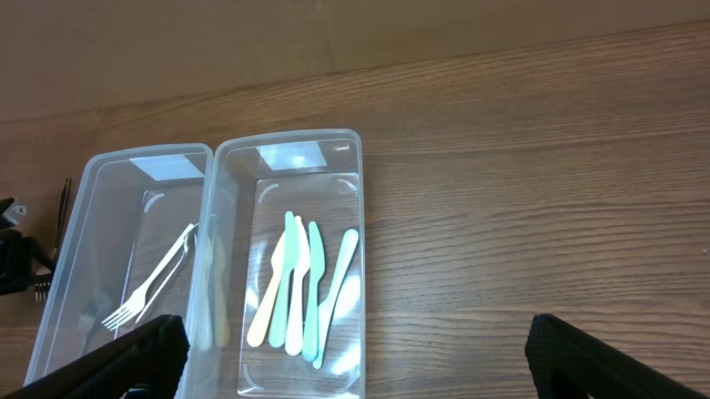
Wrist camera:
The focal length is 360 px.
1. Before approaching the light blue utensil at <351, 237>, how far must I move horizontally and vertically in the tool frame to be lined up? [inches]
The sideways and vertical offset from the gripper's axis to the light blue utensil at <351, 237> is 0.1 inches left and 6.8 inches down.
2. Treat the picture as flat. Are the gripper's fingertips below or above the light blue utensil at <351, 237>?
The gripper's fingertips appear below the light blue utensil at <351, 237> in the picture.
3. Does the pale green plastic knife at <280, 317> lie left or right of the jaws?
From the hand's current position, the pale green plastic knife at <280, 317> is to the left.
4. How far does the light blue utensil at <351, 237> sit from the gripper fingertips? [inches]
The distance from the fingertips to the light blue utensil at <351, 237> is 15.0 inches.
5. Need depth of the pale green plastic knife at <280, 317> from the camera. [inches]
Looking through the camera, the pale green plastic knife at <280, 317> is about 17.9 inches away.
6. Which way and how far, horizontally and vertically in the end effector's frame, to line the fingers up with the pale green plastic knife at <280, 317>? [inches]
The alignment correction needed for the pale green plastic knife at <280, 317> in the end effector's frame is 3.6 inches left and 10.0 inches down.
